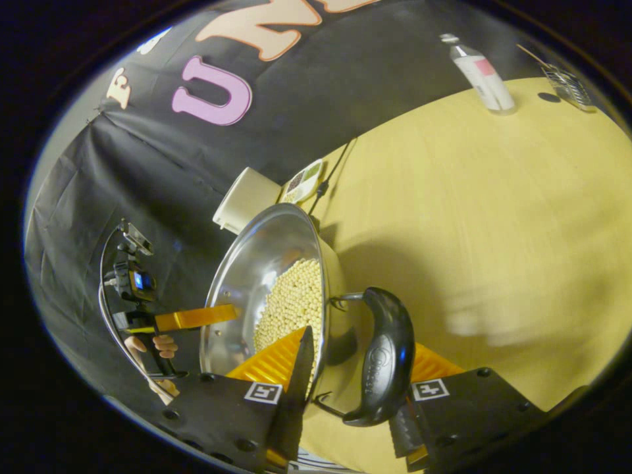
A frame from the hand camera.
<question>Quick one: depth of the curved black handle at <386, 358>, in inches?</question>
<answer>2.6 inches</answer>
<question>Which one is closer to the lens, the pot at <262, 263> or the beans at <293, 306>, in this image?</question>
<answer>the beans</answer>
<question>what depth is the spot at <458, 206> at
Use inches.</question>
<answer>7.7 inches</answer>
<question>The spot at <212, 111> — depth, in inches?</question>
<answer>19.2 inches</answer>
<question>Depth estimate for the spot at <457, 171>, please. Use inches.</question>
<answer>8.5 inches</answer>
<question>Tell me: the spot at <470, 118> or the spot at <451, 237>, which is nearer the camera?</question>
<answer>the spot at <451, 237></answer>
<question>how far is the beans at <293, 306> from the pot at <262, 263> in real life
Use inches.</question>
<answer>3.8 inches</answer>
